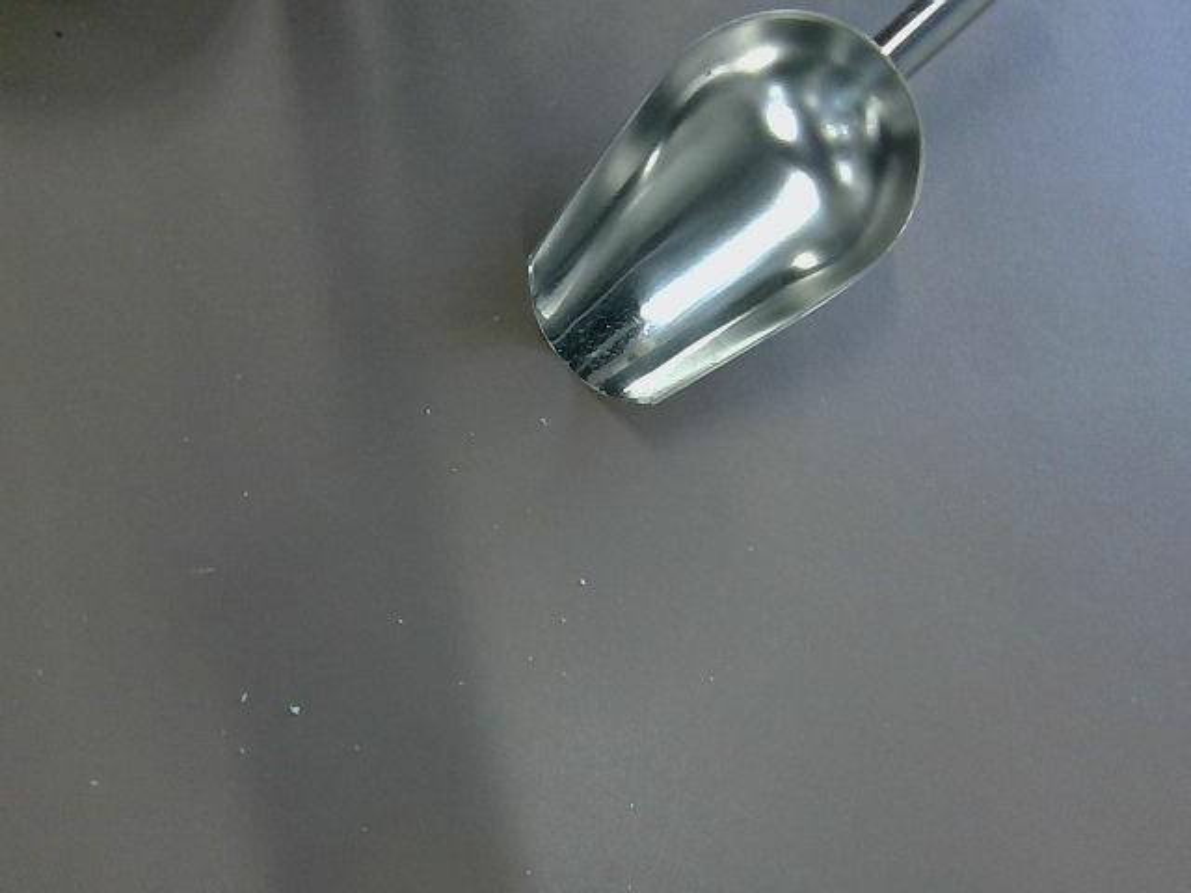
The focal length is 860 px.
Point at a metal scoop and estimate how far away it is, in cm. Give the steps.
Position in the image: (734, 213)
Edges: (664, 78), (870, 267)
Size in the image = √((870 − 664)² + (267 − 78)²) = 280 px
True size ≈ 9.6 cm
Depth = focal length × true size / size in the image = 860 × 9.6 / 280 = 29.5 cm
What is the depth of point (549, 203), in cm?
32.9
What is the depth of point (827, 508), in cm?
33.0
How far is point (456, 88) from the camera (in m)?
0.329
